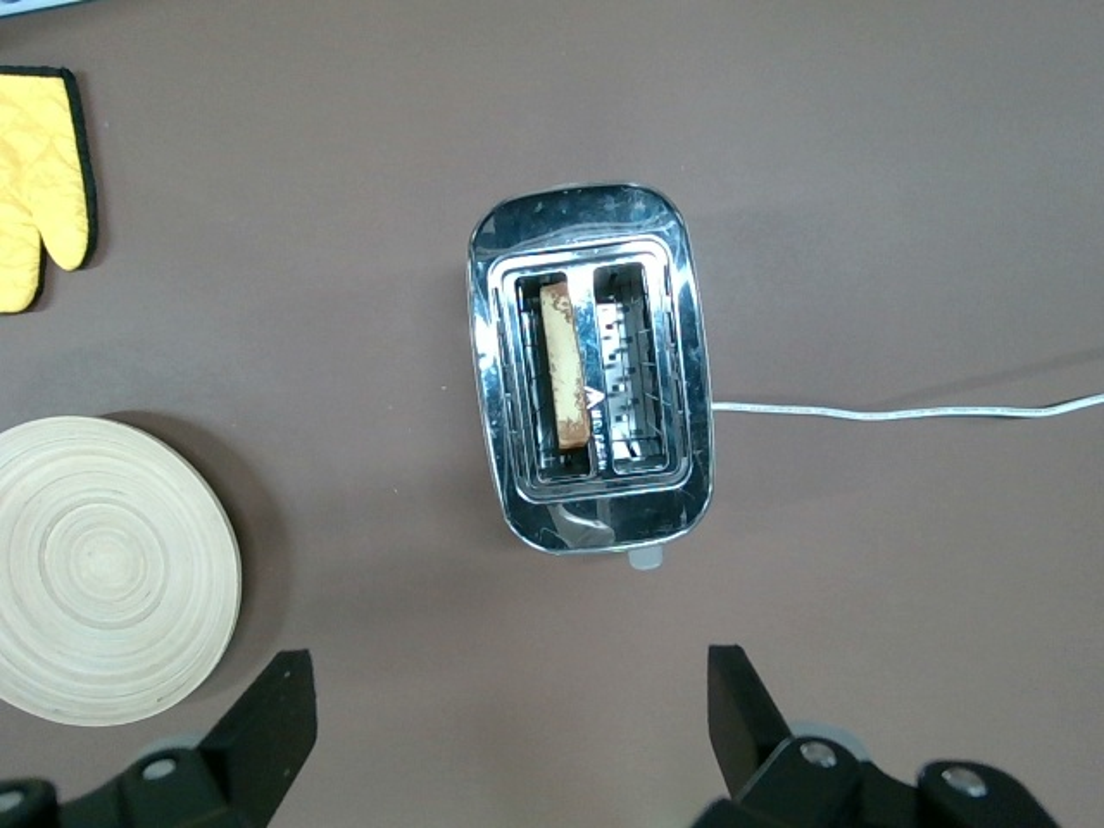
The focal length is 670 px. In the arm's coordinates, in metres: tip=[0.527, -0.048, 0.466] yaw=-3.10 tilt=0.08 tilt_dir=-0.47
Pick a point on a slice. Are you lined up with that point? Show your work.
Slice: at (556, 366)
Spot straight below the gripper: (566, 468)
Error right in the image ≈ -0.006 m
Error up in the image ≈ 0.071 m
Image right, in the arm's axes = (cos(yaw), sin(yaw)) = (cos(-3.10), sin(-3.10)) = (-0.999, -0.042)
Image up, in the arm's axes = (-sin(yaw), cos(yaw)) = (0.042, -0.999)
Move = error right * image right + error up * image up = -0.006 * (-0.999, -0.042) + 0.071 * (0.042, -0.999) = (0.009, -0.071) m
Goal = tip + move = (0.527, -0.048) + (0.009, -0.071) = (0.536, -0.119) m
Length of the move = sqrt(0.009^2 + (-0.071)^2) = 0.072 m
Lined up (within 0.02 m)? 0.072 >= 0.02, so no
